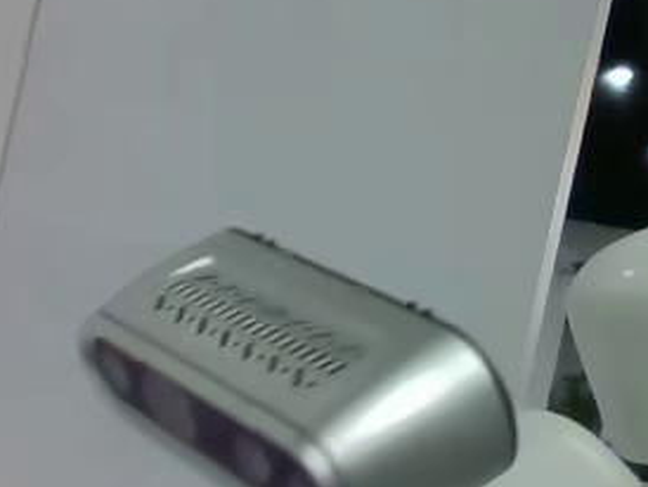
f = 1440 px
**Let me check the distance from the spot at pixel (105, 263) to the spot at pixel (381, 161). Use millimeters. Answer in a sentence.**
The distance from the spot at pixel (105, 263) to the spot at pixel (381, 161) is 203 mm.

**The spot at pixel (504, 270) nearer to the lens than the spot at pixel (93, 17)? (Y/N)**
Y

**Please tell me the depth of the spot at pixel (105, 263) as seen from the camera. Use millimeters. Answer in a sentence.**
The camera is separated from the spot at pixel (105, 263) by 972 mm.

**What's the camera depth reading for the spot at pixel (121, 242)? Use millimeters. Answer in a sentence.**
The depth at the spot at pixel (121, 242) is 969 mm.

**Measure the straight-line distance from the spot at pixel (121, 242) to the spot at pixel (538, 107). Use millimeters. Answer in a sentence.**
The distance of the spot at pixel (121, 242) from the spot at pixel (538, 107) is about 291 mm.

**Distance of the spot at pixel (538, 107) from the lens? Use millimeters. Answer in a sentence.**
In camera coordinates, the spot at pixel (538, 107) has a depth of 880 mm.

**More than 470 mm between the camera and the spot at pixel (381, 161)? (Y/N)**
Y

